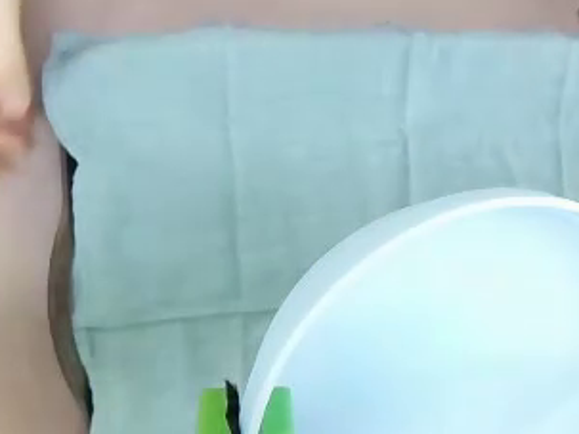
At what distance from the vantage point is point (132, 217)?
14.79 inches

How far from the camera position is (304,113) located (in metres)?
0.403

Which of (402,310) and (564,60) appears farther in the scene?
(564,60)

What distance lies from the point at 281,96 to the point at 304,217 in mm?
71

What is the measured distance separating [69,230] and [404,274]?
246 millimetres

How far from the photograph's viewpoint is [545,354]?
6.87 inches

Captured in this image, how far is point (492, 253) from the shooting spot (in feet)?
0.541

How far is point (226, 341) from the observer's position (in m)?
0.395

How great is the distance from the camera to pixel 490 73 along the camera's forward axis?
0.416m

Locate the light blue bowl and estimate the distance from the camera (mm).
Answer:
(472,364), 177 mm

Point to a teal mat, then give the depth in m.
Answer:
(329, 178), 0.409 m

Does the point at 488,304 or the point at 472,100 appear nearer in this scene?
the point at 488,304

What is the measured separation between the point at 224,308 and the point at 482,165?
0.183 m

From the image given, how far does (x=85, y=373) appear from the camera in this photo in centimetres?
36.3

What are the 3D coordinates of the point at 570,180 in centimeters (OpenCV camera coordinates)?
(18.8, -2.5, 44.0)

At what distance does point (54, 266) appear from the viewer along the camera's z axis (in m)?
0.354

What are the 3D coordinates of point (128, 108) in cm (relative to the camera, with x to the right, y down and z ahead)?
(-8.9, -6.0, 37.4)

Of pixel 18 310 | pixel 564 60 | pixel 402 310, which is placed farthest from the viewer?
pixel 564 60

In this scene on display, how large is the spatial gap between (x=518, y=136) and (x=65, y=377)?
311 millimetres
